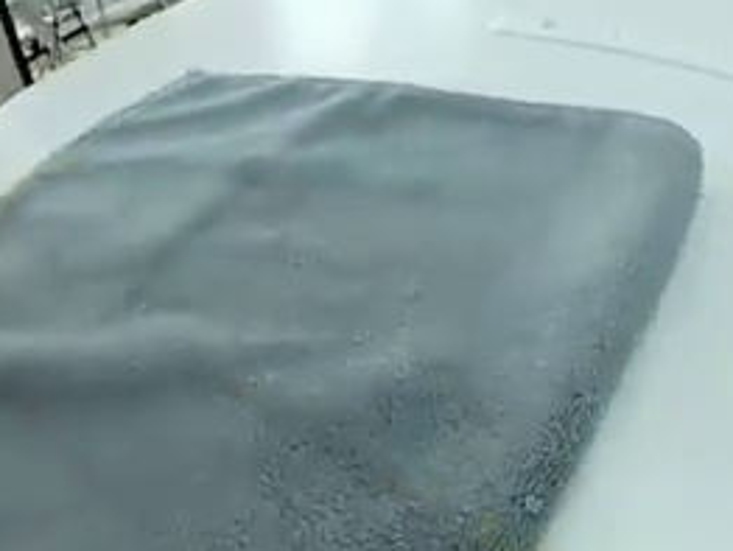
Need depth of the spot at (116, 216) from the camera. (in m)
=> 0.281 m
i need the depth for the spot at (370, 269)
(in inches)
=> 8.4 in
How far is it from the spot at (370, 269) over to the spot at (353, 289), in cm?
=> 1.2 cm
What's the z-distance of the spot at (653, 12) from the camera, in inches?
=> 16.9 in
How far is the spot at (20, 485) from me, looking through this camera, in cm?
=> 16.2 cm
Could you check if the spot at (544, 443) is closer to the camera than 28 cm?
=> yes
